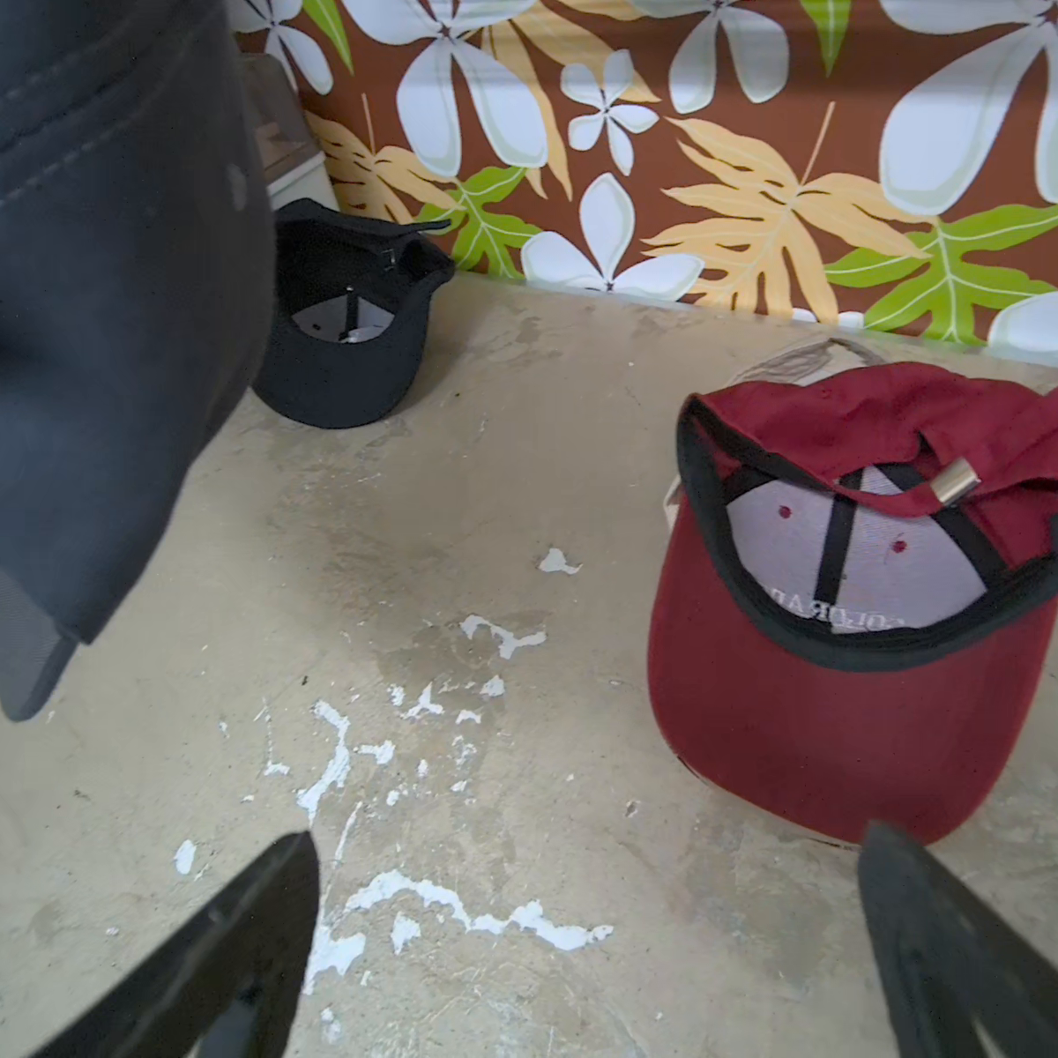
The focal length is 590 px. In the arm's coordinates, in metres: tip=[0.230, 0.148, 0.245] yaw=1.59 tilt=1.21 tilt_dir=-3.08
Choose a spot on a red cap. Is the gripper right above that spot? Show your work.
Red cap: pixel (841, 734)
Going straight down, the gripper lands at: (649, 1023)
Offset right in the image ≈ 0.101 m
Offset up in the image ≈ 0.099 m
Image right, in the arm's axes = (cos(yaw), sin(yaw)) = (cos(1.59), sin(1.59)) = (-0.019, 1.000)
Image up, in the arm's axes = (-sin(yaw), cos(yaw)) = (-1.000, -0.019)
Move = offset right * image right + offset up * image up = 0.101 * (-0.019, 1.000) + 0.099 * (-1.000, -0.019) = (-0.101, 0.099) m
Goal = tip + move = (0.230, 0.148) + (-0.101, 0.099) = (0.129, 0.247) m
Length of the move = sqrt((-0.101)^2 + 0.099^2) = 0.141 m
Lined up (within 0.02 m)? 0.141 >= 0.02, so no
